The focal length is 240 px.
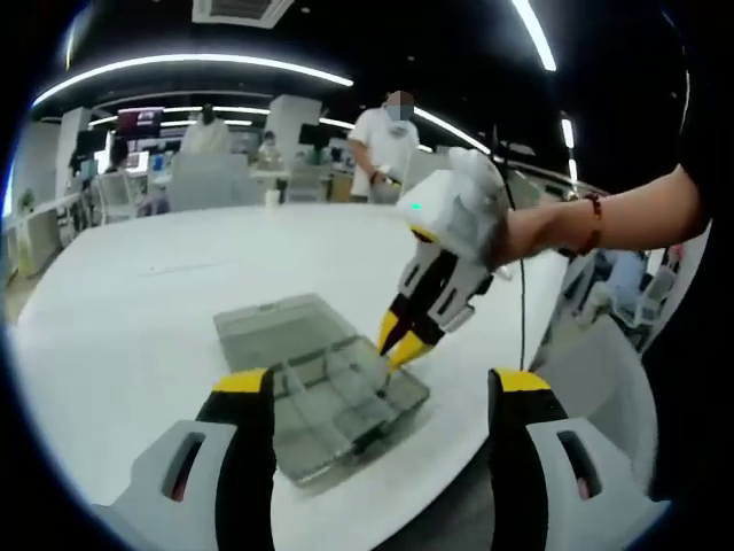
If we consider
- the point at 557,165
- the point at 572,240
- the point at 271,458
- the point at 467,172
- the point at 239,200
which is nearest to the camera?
the point at 271,458

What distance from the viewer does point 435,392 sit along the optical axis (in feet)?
0.918

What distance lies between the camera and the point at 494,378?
9.9cm

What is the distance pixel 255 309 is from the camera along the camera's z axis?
0.310m

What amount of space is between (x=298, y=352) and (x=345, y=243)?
508 mm

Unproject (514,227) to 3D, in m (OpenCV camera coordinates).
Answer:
(0.120, -0.035, 0.189)

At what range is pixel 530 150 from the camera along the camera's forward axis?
13.240 ft

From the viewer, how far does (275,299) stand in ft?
1.332

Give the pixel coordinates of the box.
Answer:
[304,385]

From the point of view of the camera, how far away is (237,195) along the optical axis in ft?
3.540

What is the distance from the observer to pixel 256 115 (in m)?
3.889

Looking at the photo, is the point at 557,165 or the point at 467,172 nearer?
the point at 467,172

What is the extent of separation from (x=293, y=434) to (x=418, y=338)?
16.1 cm

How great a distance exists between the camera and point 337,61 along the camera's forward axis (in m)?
2.869

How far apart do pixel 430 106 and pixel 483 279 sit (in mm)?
5101

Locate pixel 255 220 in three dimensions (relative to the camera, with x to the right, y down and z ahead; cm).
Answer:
(-45.5, -17.5, 81.9)

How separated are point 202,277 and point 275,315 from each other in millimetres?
239

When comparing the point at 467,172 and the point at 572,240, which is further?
the point at 572,240
